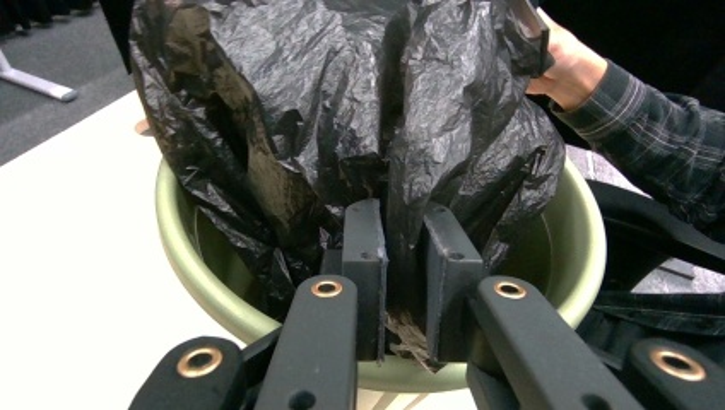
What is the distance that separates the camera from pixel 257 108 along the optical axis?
11.5cm

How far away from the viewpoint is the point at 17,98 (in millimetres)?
1546

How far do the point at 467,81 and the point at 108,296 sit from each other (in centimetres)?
36.2

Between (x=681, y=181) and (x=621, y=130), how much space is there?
3.78 inches

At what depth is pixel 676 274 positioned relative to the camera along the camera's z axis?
1218 millimetres

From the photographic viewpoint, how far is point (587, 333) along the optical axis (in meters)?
0.455

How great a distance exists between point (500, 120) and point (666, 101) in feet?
1.259

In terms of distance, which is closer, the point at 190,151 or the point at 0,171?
the point at 190,151

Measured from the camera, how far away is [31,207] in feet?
1.267

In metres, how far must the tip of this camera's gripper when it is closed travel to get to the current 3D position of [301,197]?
0.033

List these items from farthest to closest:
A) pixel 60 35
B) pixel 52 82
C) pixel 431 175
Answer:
pixel 60 35
pixel 52 82
pixel 431 175

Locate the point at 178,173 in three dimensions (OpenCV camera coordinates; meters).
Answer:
(-0.075, -0.013, 0.151)

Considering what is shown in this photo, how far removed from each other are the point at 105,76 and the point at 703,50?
2250 mm

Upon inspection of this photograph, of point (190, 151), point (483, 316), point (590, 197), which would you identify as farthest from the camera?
point (590, 197)

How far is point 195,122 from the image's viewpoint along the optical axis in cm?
13.9

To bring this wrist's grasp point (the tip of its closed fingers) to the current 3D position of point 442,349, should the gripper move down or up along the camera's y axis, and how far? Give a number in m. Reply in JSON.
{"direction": "down", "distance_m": 0.024}

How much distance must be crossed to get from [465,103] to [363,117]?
0.030 metres

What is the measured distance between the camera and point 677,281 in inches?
47.25

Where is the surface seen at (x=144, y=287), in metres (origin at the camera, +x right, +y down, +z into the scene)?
(-0.200, 0.076, 0.339)

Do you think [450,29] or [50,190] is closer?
[450,29]

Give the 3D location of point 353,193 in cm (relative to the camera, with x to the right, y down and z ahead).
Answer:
(-0.3, -0.4, 12.0)

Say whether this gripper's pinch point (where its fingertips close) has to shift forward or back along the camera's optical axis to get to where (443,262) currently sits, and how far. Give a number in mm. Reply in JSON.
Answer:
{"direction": "back", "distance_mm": 37}

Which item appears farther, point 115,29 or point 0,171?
point 115,29

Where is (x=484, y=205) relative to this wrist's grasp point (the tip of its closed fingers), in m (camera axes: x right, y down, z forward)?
(0.032, -0.007, 0.013)

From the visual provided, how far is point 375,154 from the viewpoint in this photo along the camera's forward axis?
10.8cm

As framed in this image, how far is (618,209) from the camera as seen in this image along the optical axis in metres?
0.515

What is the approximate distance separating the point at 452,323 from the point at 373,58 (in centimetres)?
8.4
